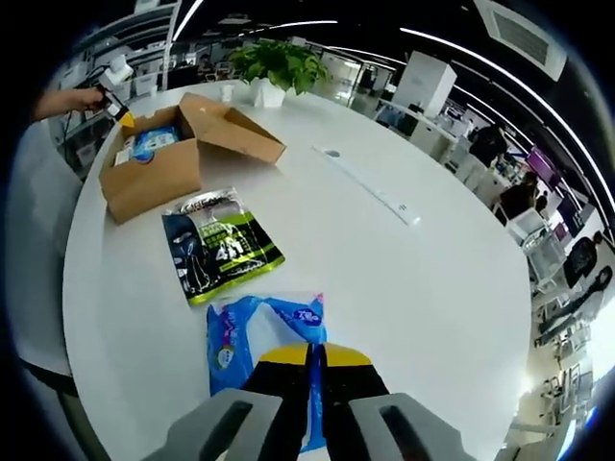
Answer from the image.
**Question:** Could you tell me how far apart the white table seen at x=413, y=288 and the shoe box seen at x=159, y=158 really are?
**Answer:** 38.6 cm

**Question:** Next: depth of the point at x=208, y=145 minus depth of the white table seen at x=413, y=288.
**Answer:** 11.2 cm

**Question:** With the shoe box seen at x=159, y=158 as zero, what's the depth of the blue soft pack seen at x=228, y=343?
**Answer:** -6.5 cm

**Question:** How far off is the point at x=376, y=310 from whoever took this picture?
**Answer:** 22.1 cm

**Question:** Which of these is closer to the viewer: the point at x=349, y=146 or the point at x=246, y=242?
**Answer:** the point at x=246, y=242

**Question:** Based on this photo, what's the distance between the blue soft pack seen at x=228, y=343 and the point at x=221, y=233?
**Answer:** 14.5 cm

